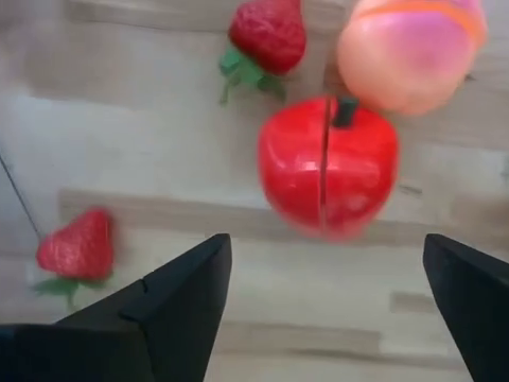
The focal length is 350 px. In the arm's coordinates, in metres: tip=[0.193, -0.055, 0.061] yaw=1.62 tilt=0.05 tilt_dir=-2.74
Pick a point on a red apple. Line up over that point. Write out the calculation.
Red apple: at (328, 165)
Going straight down, the gripper lands at: (333, 215)
Gap right in the image ≈ -0.002 m
Gap up in the image ≈ 0.020 m
Image right, in the arm's axes = (cos(yaw), sin(yaw)) = (cos(1.62), sin(1.62)) = (-0.049, 0.999)
Image up, in the arm's axes = (-sin(yaw), cos(yaw)) = (-0.999, -0.049)
Move = gap right × image right + gap up × image up = -0.002 × (-0.049, 0.999) + 0.020 × (-0.999, -0.049) = (-0.020, -0.003) m
Goal = tip + move = (0.193, -0.055) + (-0.020, -0.003) = (0.173, -0.058) m
Length of the move = √((-0.020)² + (-0.003)²) = 0.02022 m
Lined up before moving (within 0.02 m)? 0.02022 ≥ 0.02, so no
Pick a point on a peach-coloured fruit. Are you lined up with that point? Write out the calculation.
Peach-coloured fruit: at (410, 48)
Going straight down, the gripper lands at: (333, 215)
Gap right in the image ≈ 0.026 m
Gap up in the image ≈ 0.061 m
Image right, in the arm's axes = (cos(yaw), sin(yaw)) = (cos(1.62), sin(1.62)) = (-0.049, 0.999)
Image up, in the arm's axes = (-sin(yaw), cos(yaw)) = (-0.999, -0.049)
Move = gap right × image right + gap up × image up = 0.026 × (-0.049, 0.999) + 0.061 × (-0.999, -0.049) = (-0.062, 0.023) m
Goal = tip + move = (0.193, -0.055) + (-0.062, 0.023) = (0.131, -0.032) m
Length of the move = √((-0.062)² + 0.023²) = 0.066 m
Lined up (within 0.02 m)? 0.066 ≥ 0.02, so no
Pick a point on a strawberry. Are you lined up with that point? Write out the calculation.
Strawberry: at (267, 31)
Going straight down, the gripper lands at: (333, 215)
Gap right in the image ≈ -0.025 m
Gap up in the image ≈ 0.068 m
Image right, in the arm's axes = (cos(yaw), sin(yaw)) = (cos(1.62), sin(1.62)) = (-0.049, 0.999)
Image up, in the arm's axes = (-sin(yaw), cos(yaw)) = (-0.999, -0.049)
Move = gap right × image right + gap up × image up = -0.025 × (-0.049, 0.999) + 0.068 × (-0.999, -0.049) = (-0.067, -0.028) m
Goal = tip + move = (0.193, -0.055) + (-0.067, -0.028) = (0.126, -0.083) m
Length of the move = √((-0.067)² + (-0.028)²) = 0.073 m
Lined up (within 0.02 m)? 0.073 ≥ 0.02, so no
